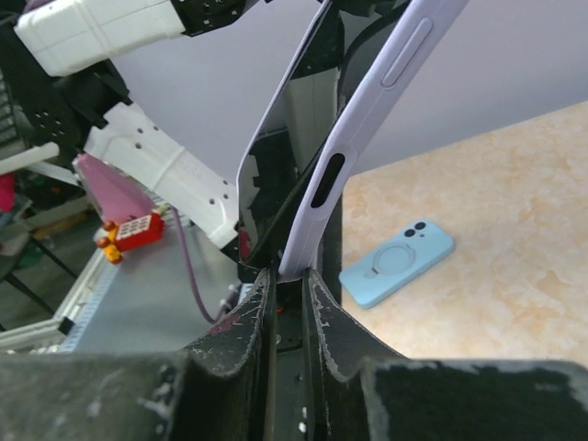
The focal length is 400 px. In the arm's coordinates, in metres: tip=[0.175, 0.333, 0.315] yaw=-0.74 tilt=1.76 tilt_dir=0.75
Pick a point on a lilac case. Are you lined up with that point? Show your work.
Lilac case: at (428, 17)
Spot straight below the gripper: below the picture
Offset right in the picture ~ 0.064 m
Offset up in the picture ~ -0.004 m
Picture right, in the arm's axes = (cos(yaw), sin(yaw)) = (cos(-0.74), sin(-0.74)) = (0.738, -0.674)
Picture up, in the arm's axes = (-sin(yaw), cos(yaw)) = (0.674, 0.738)
Move = offset right * picture right + offset up * picture up = 0.064 * (0.738, -0.674) + (-0.004) * (0.674, 0.738) = (0.045, -0.046) m
Target = tip + move = (0.175, 0.333) + (0.045, -0.046) = (0.220, 0.287) m
Distance to move = sqrt(0.045**2 + (-0.046)**2) = 0.064 m
Lined up (within 0.02 m)? 0.064 >= 0.02, so no
